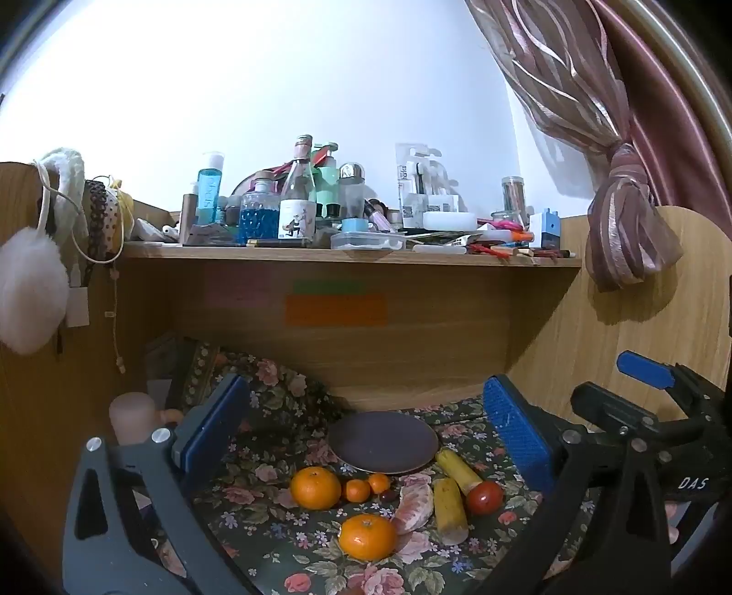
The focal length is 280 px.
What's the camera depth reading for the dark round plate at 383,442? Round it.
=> roughly 46cm
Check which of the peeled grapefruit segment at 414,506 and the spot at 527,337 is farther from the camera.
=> the spot at 527,337
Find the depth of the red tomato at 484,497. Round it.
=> roughly 26cm
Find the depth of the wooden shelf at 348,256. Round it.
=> roughly 34cm
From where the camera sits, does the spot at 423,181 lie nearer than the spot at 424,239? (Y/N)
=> N
